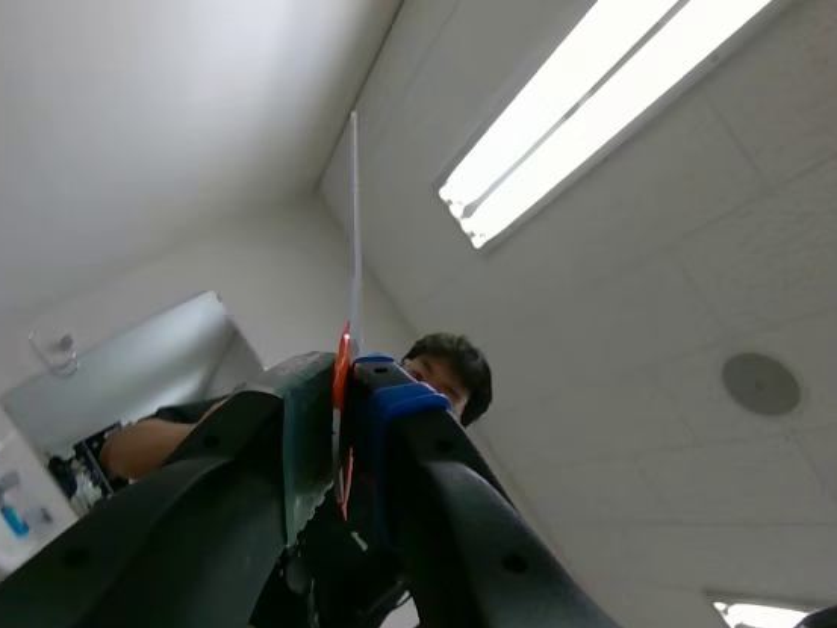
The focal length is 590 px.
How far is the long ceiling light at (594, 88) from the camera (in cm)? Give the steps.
True size ≈ 25.5 cm
Edge pixels: (559, 48), (627, 127)
Size in the image = √((627 - 559)² + (127 - 48)²) = 104 px
Distance from the camera = focal length · true size / size in the image = 590 · 25.5 / 104 = 144.7 cm
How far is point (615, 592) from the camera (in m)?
2.639
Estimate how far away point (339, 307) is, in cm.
261.7
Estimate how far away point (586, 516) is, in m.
2.481
